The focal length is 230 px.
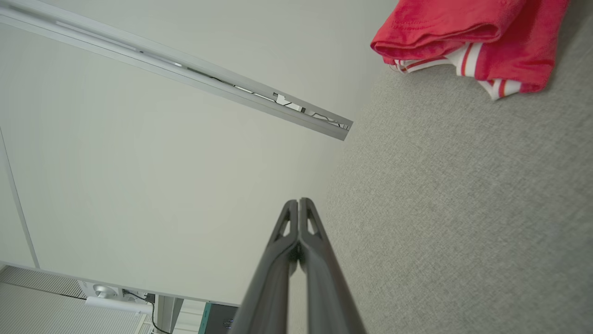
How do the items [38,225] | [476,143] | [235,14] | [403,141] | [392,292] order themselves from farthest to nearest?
[38,225] → [235,14] → [403,141] → [392,292] → [476,143]

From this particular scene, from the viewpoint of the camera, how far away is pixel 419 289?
169 mm

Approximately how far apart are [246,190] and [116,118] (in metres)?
0.437

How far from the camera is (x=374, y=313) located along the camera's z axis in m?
0.204

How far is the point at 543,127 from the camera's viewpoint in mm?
124

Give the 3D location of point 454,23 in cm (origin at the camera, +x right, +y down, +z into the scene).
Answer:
(10.7, -10.9, 14.8)

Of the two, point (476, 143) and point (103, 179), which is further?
point (103, 179)

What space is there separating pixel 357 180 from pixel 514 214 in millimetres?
188

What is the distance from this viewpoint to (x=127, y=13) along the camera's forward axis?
0.539 m

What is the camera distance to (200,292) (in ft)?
3.545

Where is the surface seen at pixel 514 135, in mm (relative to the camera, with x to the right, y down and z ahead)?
(138, -31, 138)

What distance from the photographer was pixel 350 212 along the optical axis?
0.298 metres

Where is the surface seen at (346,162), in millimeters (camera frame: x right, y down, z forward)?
(83, -38, 370)

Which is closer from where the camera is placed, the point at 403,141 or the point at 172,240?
the point at 403,141

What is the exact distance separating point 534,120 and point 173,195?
887mm

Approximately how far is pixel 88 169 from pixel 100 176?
39mm

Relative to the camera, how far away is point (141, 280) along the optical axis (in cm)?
99.9

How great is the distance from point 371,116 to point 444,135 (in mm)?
163

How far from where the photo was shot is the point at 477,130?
16.3 centimetres

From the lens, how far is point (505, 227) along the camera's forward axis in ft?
0.424

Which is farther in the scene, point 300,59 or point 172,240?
point 172,240

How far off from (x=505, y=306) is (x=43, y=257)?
142.5 centimetres

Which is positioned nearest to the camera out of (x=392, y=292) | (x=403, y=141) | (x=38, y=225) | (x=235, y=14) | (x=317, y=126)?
(x=392, y=292)
